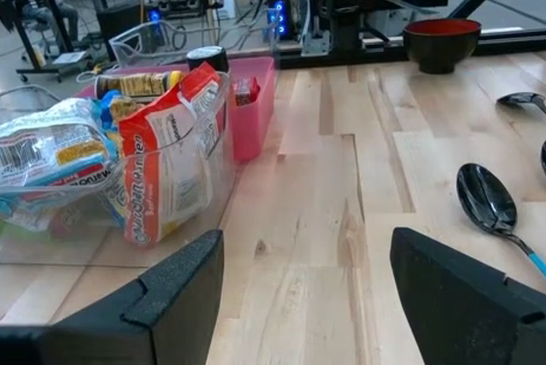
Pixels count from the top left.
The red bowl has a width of 102 mm.
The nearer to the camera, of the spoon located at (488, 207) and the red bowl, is the spoon.
